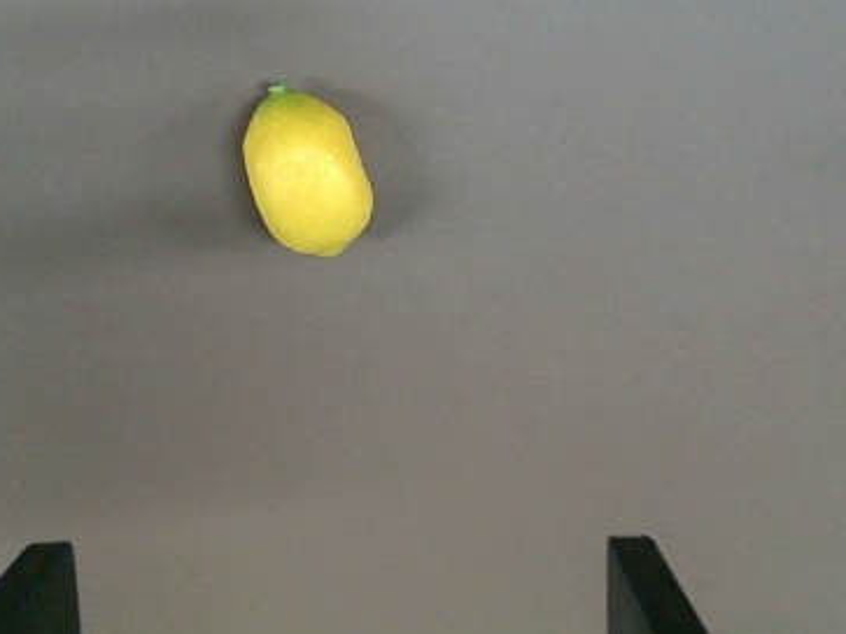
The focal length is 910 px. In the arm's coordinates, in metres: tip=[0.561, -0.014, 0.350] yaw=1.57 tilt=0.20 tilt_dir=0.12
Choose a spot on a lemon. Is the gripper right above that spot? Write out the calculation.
Lemon: at (308, 178)
Where the gripper would land: (359, 144)
Gap right in the image ≈ -0.025 m
Gap up in the image ≈ -0.010 m
Image right, in the arm's axes = (cos(yaw), sin(yaw)) = (cos(1.57), sin(1.57)) = (0.001, 1.000)
Image up, in the arm's axes = (-sin(yaw), cos(yaw)) = (-1.000, 0.001)
Move = gap right * image right + gap up * image up = -0.025 * (0.001, 1.000) + (-0.010) * (-1.000, 0.001) = (0.010, -0.025) m
Goal = tip + move = (0.561, -0.014) + (0.010, -0.025) = (0.571, -0.039) m
Length of the move = sqrt(0.010^2 + (-0.025)^2) = 0.027 m
Lined up (within 0.02 m)? 0.027 >= 0.02, so no
